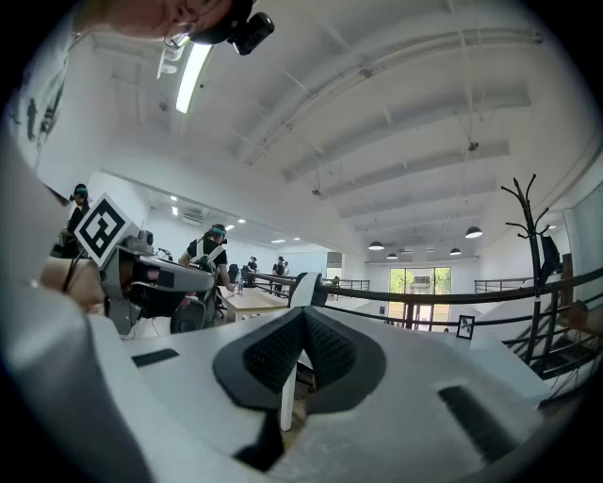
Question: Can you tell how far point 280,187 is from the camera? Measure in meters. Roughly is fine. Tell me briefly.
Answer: Looks like 3.8 m.

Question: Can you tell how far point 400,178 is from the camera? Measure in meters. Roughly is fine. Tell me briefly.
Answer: Looks like 3.2 m.

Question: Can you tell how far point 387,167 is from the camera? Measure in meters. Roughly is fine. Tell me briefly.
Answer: Looks like 3.1 m.

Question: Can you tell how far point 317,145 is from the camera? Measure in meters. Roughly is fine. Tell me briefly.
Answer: Looks like 2.7 m.

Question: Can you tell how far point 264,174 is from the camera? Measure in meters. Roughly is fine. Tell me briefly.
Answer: Looks like 3.4 m.

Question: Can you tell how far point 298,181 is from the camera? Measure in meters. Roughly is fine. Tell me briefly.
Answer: Looks like 4.0 m.

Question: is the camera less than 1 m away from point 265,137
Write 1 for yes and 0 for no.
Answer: 0

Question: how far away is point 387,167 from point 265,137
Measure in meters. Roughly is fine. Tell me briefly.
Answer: About 3.0 m apart.

